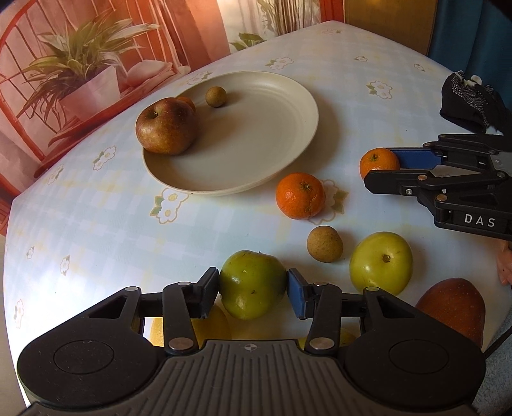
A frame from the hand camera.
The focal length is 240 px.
**To stack the green apple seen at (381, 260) on top of the orange seen at (299, 192), which way across the picture must the green apple be moved, right or left?**
left

**If the green apple and the orange seen at (299, 192) exchange spots in this image, where does the green apple sit relative to the orange seen at (299, 192), right or left?**
left

